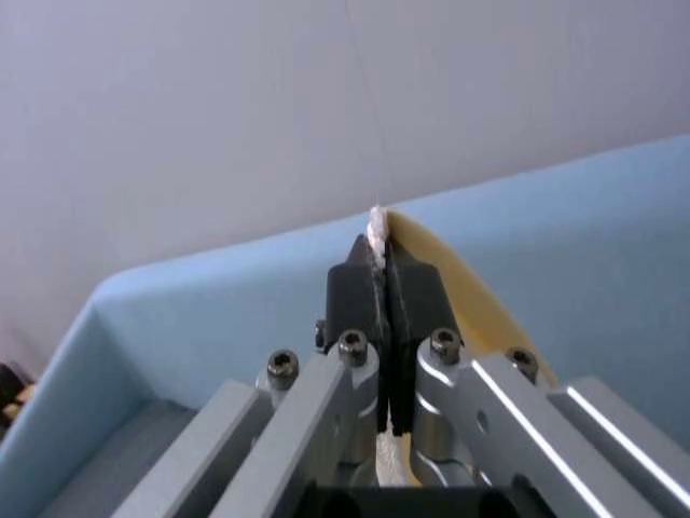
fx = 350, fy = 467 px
Estimate the camera's range to point (678, 260).
0.380 metres.
What depth does the camera see point (293, 321) at?
0.751 metres.
Point (293, 321) from point (289, 108), distance?
0.326 metres.
Out of point (271, 339) and point (185, 311), which is closer in?
Point (271, 339).
From this vantage point, how far off is point (133, 423)?
1.240 metres.
